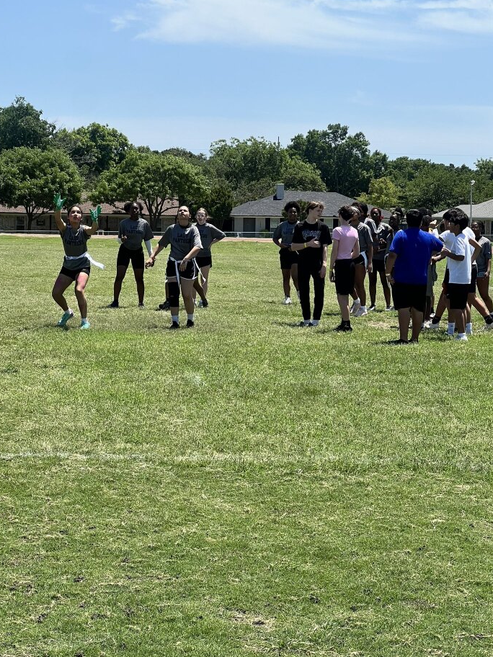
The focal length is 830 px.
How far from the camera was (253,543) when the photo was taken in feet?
16.5

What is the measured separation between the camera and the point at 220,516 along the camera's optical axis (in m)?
5.46

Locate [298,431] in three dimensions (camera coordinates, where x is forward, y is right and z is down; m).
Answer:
(7.51, 0.47, 0.93)

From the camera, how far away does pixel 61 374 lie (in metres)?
9.67

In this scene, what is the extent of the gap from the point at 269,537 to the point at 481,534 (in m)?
1.33

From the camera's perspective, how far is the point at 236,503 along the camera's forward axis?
5725mm

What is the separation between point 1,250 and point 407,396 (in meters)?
36.4

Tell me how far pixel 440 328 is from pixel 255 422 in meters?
7.07

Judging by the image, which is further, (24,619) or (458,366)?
(458,366)

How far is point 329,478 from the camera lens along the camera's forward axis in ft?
20.6

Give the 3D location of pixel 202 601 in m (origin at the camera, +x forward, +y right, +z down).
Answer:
(4.27, -0.22, 1.41)

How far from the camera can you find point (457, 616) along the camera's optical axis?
164 inches

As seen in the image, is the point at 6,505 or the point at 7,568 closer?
the point at 7,568

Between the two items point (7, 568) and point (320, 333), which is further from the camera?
point (320, 333)

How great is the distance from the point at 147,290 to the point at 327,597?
671 inches

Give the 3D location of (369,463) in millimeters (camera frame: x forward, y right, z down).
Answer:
(6595, 980, 1077)

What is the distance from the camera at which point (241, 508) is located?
5639mm

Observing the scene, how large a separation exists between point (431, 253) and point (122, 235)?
20.0 ft

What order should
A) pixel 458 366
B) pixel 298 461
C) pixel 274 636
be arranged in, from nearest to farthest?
pixel 274 636 < pixel 298 461 < pixel 458 366

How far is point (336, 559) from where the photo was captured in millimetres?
4821

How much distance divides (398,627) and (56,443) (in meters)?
3.82

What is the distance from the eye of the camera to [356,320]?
14783mm

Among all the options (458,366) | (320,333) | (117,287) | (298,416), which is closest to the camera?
(298,416)
